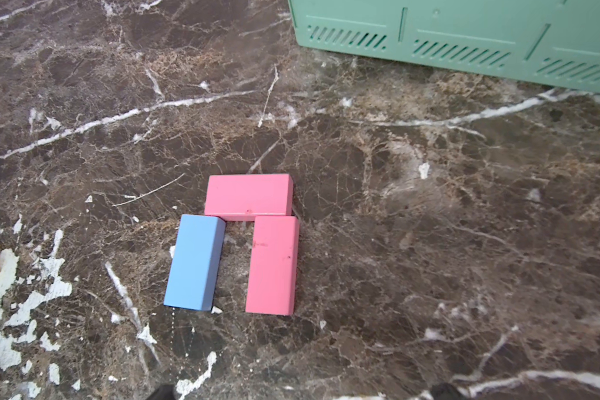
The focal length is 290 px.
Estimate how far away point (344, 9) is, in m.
0.20
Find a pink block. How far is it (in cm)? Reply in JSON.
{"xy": [276, 231], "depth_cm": 19.6}
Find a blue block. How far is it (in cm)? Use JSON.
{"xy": [191, 280], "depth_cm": 19.9}
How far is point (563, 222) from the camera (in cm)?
18.0
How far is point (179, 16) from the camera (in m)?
0.28
